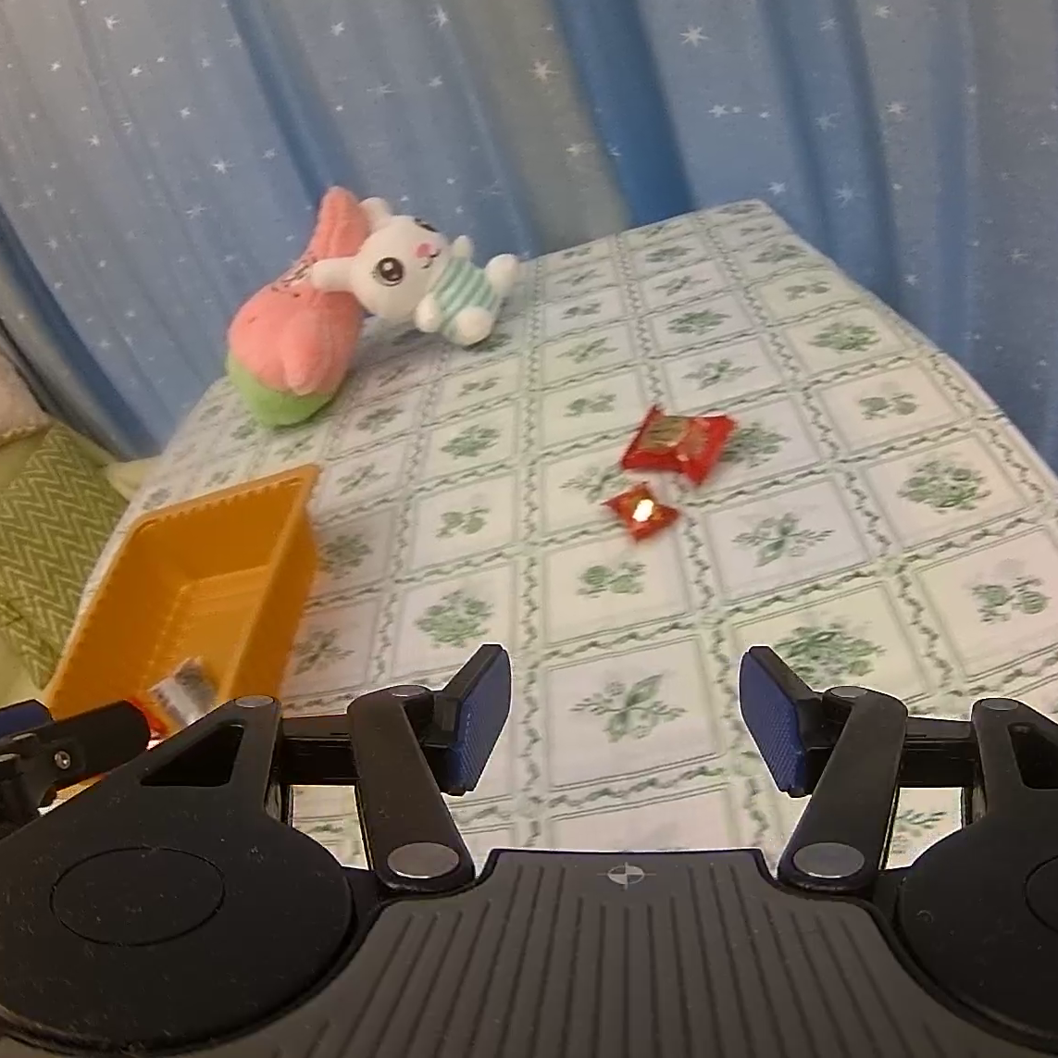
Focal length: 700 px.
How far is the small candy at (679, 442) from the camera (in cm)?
47.2
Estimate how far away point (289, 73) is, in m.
0.80
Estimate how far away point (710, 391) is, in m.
0.51
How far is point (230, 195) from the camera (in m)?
0.89
